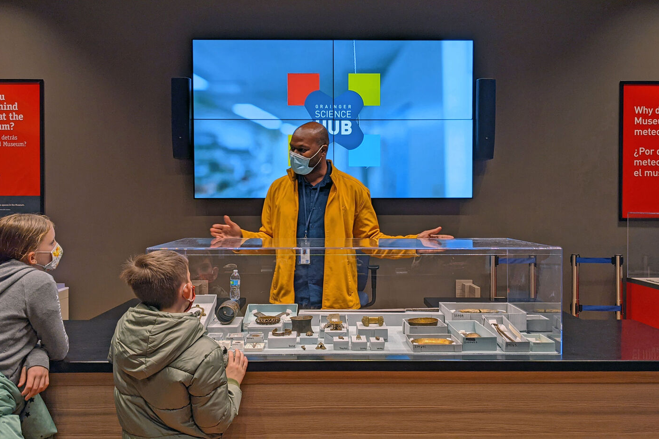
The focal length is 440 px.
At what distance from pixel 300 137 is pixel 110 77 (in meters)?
2.14

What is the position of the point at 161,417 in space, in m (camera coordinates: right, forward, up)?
(-0.49, 1.30, -0.58)

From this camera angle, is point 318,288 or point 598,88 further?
point 598,88

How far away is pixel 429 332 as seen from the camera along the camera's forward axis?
5.69 ft

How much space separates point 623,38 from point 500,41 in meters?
1.02

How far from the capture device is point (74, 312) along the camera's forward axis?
12.3ft

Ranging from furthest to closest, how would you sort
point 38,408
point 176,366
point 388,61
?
point 388,61, point 38,408, point 176,366

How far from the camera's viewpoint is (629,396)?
1535mm

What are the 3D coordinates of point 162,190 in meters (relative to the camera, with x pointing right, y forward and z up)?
(-1.38, 3.69, 0.24)

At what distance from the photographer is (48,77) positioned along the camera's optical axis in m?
3.65

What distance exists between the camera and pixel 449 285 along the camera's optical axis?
1817 mm

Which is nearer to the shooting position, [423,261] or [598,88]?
[423,261]

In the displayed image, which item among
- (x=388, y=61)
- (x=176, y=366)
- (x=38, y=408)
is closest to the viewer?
(x=176, y=366)

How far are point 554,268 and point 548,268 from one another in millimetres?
34

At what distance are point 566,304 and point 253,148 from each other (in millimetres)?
2826

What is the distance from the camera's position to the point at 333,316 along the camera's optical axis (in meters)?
1.83

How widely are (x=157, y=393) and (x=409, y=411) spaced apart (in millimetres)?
839

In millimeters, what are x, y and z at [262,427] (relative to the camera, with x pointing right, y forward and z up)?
(-233, 1543, -722)

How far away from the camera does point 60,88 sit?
3.65 meters

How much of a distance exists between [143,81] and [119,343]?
115 inches

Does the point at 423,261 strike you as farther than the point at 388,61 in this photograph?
No

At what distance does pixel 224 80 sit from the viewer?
11.7 feet

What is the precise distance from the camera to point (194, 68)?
11.7ft
